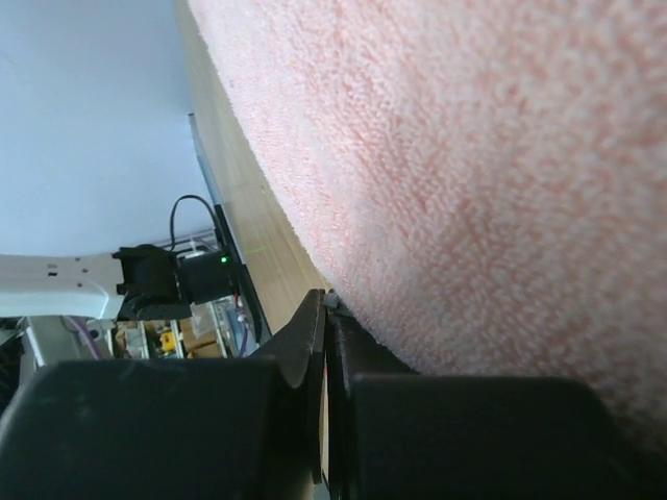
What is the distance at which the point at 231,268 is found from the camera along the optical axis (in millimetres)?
519

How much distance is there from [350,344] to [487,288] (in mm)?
36

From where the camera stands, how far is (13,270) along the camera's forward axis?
39.7 centimetres

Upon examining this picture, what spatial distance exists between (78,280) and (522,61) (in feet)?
1.561

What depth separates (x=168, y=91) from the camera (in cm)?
64.5

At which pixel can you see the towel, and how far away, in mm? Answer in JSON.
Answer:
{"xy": [469, 156], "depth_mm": 66}

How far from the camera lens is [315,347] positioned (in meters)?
0.091

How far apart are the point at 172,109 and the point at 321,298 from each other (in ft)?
2.140

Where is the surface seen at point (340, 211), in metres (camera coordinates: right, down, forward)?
(0.001, -0.010, 0.106)

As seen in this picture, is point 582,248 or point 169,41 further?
point 169,41

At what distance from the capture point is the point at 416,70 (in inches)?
2.88

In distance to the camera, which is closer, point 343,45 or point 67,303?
point 343,45

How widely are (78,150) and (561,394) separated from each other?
0.785 meters

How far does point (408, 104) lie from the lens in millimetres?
76

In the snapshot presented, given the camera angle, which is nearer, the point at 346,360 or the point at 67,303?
the point at 346,360

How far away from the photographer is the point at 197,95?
51.0 cm

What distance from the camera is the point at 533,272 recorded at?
6.1 centimetres

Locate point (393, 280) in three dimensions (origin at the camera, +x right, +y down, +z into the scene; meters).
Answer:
(0.013, 0.007, 0.090)
